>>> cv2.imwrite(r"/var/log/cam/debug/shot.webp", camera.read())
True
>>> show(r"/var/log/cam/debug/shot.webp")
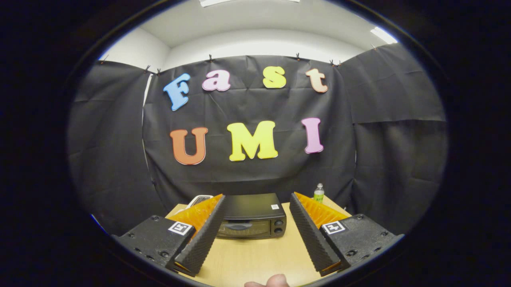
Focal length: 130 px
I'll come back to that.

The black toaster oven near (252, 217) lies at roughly seventeen inches from the camera.
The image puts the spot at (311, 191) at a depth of thirty-six inches.
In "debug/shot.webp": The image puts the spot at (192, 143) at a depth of thirty-four inches.
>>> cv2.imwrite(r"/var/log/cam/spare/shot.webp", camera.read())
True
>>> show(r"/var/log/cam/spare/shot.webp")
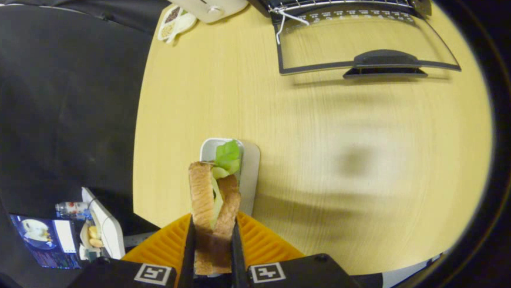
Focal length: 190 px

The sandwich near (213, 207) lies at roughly five inches from the camera.
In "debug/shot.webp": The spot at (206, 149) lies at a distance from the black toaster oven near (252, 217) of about twenty-five inches.
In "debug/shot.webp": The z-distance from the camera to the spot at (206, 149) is thirty-four inches.
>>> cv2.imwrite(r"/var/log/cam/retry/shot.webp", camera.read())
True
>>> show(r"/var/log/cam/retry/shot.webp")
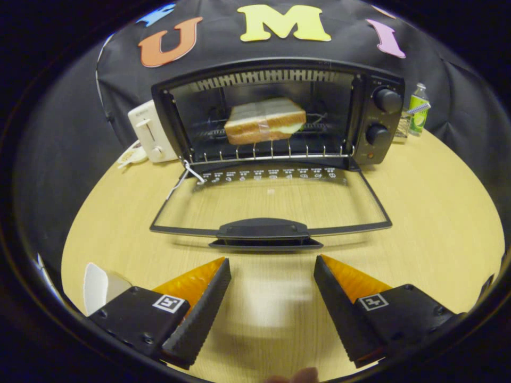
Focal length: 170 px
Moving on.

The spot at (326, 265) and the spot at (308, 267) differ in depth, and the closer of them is the spot at (326, 265).
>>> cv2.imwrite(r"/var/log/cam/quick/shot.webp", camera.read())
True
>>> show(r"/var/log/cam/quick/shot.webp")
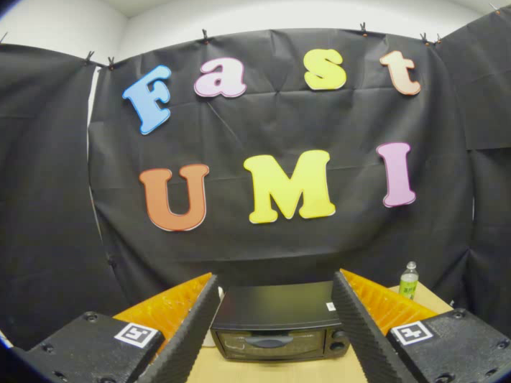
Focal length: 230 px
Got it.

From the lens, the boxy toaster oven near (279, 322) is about sixteen inches away.
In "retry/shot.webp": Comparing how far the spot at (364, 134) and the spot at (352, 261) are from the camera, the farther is the spot at (364, 134).
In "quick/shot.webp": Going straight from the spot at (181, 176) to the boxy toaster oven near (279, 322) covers twenty-eight inches.
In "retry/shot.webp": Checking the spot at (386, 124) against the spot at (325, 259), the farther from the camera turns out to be the spot at (386, 124).
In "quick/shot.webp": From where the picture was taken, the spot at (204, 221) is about thirty-five inches away.
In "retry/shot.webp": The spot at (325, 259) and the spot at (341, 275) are one inch apart.
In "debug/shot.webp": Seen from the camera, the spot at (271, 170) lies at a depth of thirty-five inches.
